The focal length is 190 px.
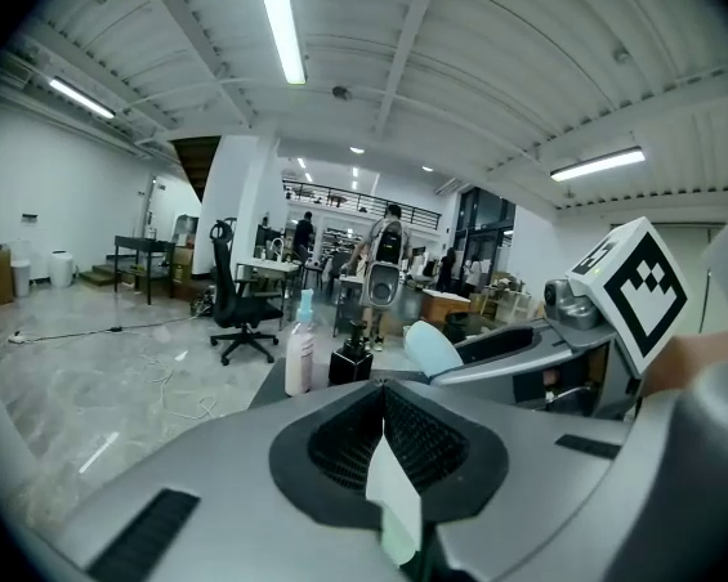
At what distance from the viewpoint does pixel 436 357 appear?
0.14m

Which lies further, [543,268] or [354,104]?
[543,268]

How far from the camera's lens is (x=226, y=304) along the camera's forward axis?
1384mm

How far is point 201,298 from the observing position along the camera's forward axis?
213.9cm

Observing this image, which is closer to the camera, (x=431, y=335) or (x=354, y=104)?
(x=431, y=335)

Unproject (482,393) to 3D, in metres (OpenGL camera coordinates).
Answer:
(0.074, -0.066, -0.103)

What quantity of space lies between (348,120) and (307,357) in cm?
300.6

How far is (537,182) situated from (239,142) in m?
4.93

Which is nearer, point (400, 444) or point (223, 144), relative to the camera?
point (400, 444)

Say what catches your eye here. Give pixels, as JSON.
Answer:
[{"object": "ribbed ceiling", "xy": [481, 67]}]

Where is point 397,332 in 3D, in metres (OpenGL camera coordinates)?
(0.497, -0.632, -2.857)

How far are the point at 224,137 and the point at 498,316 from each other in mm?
6438

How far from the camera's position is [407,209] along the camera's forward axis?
196.25 inches

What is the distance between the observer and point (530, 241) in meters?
3.44

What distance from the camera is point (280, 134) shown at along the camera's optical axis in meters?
2.27

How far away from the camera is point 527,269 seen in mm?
3488

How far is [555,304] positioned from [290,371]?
1.209ft

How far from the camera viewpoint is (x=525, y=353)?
0.350ft
